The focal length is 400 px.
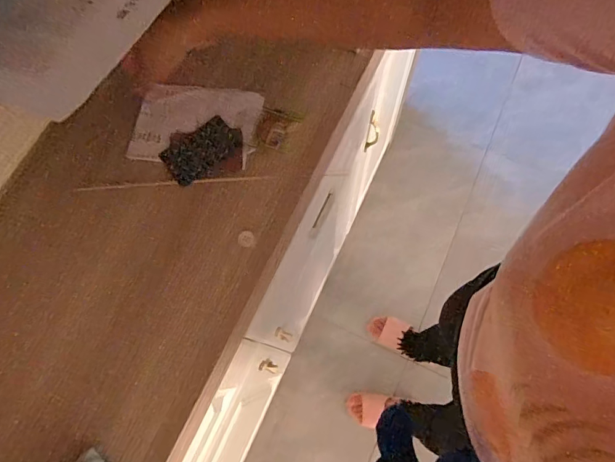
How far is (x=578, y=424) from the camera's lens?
201mm

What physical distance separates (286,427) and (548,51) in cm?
127.9

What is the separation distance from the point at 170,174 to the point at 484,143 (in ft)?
4.400

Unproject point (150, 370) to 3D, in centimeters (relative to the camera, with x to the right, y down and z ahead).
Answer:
(-17.3, 15.3, 44.1)

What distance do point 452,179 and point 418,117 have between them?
0.272 m

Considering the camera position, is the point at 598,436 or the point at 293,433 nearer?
the point at 598,436

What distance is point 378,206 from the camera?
1.532 m

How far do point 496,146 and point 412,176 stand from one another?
322 millimetres

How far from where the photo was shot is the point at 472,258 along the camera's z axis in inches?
59.81

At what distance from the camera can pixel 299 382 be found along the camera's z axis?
1.347 metres

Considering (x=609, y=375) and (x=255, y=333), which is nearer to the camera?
(x=609, y=375)

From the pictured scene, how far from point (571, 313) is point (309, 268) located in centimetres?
99.0

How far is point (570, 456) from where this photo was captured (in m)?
0.199

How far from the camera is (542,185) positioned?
1.489 metres

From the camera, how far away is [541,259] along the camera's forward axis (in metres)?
0.227

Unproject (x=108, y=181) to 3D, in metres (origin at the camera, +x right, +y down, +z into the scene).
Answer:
(-0.227, -0.056, 0.458)

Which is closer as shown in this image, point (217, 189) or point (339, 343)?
point (217, 189)

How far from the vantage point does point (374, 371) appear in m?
1.403

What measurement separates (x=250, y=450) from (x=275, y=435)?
0.280ft

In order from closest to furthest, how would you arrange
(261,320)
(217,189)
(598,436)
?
(598,436) < (217,189) < (261,320)

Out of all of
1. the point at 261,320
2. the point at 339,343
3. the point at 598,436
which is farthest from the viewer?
the point at 339,343

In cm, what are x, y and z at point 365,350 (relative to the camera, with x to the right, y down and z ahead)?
(20.2, 42.0, 141.3)

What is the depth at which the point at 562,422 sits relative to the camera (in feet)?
0.677
